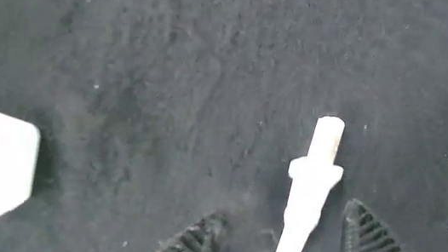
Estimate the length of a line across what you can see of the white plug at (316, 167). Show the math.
True size ≈ 5.0 cm
Edge pixels: (278, 242), (341, 120)
Size in the image = √((341 - 278)² + (242 - 120)²) = 137 px
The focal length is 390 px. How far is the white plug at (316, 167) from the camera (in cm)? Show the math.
Distance = focal length · true size / size in the image = 390 · 5.0 / 137 = 14.2 cm
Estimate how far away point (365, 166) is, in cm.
13.6
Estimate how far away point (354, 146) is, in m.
0.13
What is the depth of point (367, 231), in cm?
11.6
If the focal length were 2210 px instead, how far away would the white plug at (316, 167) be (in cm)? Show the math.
Distance = focal length · true size / size in the image = 2210 · 5.0 / 137 = 80.7 cm
